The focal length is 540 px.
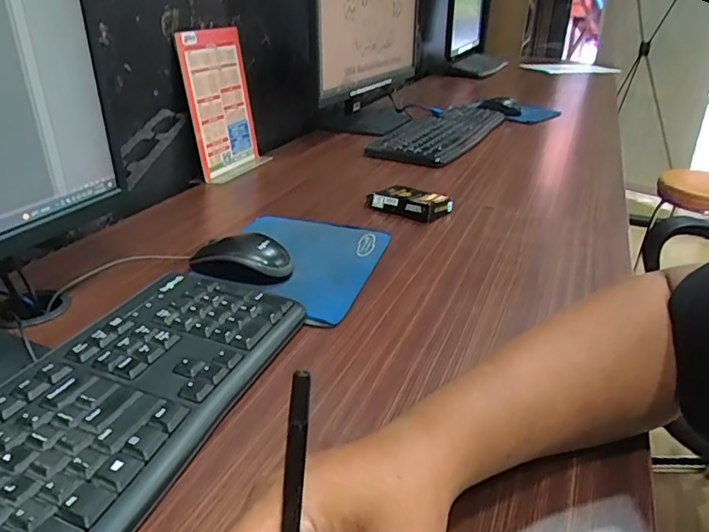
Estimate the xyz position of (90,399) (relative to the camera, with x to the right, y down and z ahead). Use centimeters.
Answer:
(-17.6, 8.9, 35.8)

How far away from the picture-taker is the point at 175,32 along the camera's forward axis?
747 millimetres

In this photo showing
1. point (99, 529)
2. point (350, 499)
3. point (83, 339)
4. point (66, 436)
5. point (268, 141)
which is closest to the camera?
point (350, 499)

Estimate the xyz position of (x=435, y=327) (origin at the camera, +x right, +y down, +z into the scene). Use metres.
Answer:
(0.072, 0.054, 0.474)

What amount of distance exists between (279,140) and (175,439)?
2.649 feet

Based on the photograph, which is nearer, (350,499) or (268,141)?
(350,499)

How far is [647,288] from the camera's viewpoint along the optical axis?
13.97 inches

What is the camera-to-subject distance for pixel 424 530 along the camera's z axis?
231mm

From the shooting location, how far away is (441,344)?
455 mm

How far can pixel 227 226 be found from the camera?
2.544 ft

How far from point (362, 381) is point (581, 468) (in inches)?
6.31

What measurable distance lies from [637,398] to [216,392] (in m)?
0.272

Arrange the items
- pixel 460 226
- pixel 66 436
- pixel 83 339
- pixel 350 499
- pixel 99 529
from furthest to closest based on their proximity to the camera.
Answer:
pixel 460 226 > pixel 83 339 > pixel 66 436 > pixel 99 529 > pixel 350 499

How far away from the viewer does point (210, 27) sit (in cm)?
81.2

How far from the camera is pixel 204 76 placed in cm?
77.4

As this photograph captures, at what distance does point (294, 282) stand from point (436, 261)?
6.26 inches

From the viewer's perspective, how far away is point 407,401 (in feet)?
1.299

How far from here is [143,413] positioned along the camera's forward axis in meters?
0.349

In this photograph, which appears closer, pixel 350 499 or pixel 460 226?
pixel 350 499

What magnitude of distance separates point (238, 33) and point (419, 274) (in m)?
0.557

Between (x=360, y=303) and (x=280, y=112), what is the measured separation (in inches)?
24.33

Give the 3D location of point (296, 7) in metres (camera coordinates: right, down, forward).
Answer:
(-0.109, -0.488, 1.013)

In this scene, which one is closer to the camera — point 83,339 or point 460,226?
point 83,339
